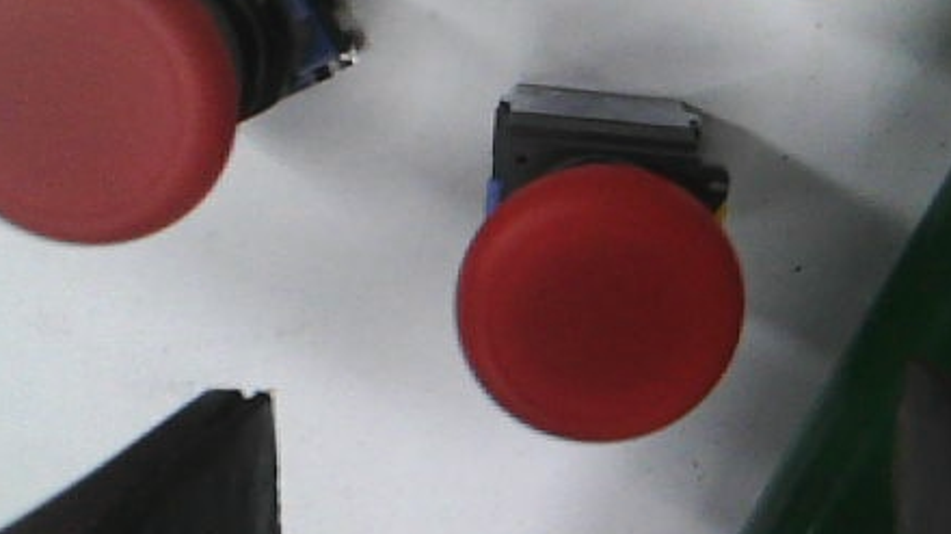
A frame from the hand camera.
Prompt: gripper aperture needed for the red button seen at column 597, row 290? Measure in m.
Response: 0.038 m

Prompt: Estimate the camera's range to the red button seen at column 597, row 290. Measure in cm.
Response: 13.7 cm

